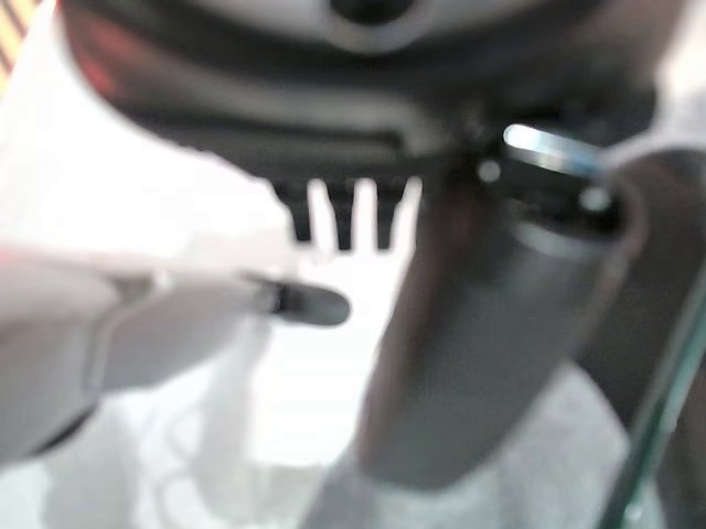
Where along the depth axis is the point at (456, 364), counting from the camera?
7.2cm

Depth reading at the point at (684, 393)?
18.4cm

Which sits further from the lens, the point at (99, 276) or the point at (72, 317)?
The point at (99, 276)

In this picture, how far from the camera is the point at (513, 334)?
6.4cm

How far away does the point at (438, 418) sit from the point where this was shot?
8.7cm

